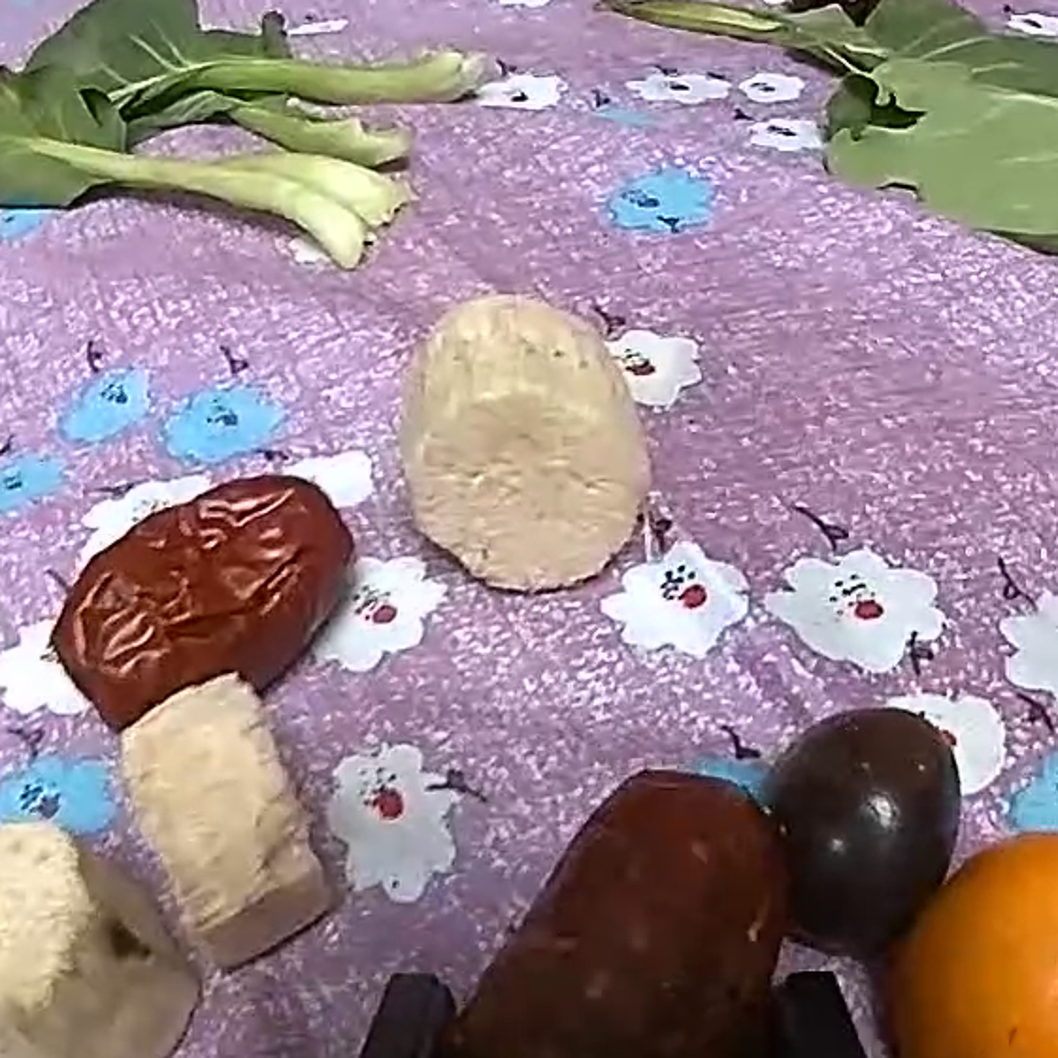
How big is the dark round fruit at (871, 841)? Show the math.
Real span ≈ 2.6 cm
Edges: (846, 714), (891, 941)
Apparent span = sqrt((891 - 846)^2 + (941 - 714)^2) = 231 px
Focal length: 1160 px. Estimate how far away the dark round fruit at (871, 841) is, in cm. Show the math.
Depth = focal length * real span / apparent span = 1160 * 2.6 / 231 = 13.1 cm
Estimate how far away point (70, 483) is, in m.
0.188
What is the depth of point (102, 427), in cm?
19.7
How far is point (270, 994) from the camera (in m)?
0.133
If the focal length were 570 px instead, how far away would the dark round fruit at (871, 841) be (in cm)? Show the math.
Depth = focal length * real span / apparent span = 570 * 2.6 / 231 = 6.4 cm
